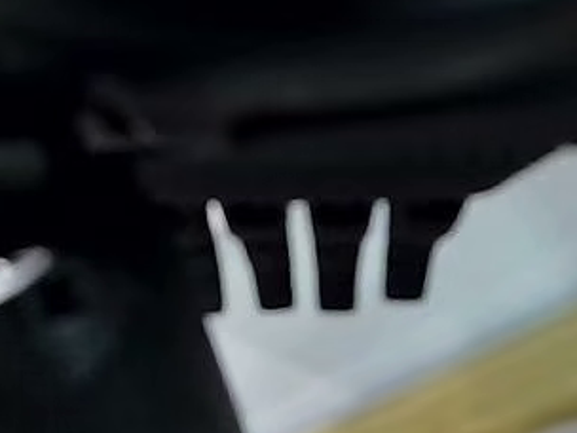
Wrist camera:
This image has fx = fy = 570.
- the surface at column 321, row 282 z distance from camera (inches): 4.8
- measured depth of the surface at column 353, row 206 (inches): 3.9
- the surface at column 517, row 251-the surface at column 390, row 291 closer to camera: surface at column 390, row 291
